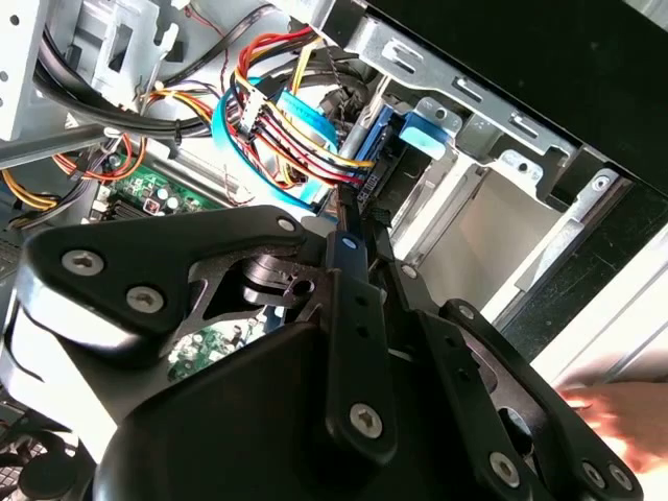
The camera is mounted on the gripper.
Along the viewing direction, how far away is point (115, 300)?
about 0.067 m
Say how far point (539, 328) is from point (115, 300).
about 0.150 m
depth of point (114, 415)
about 0.062 m
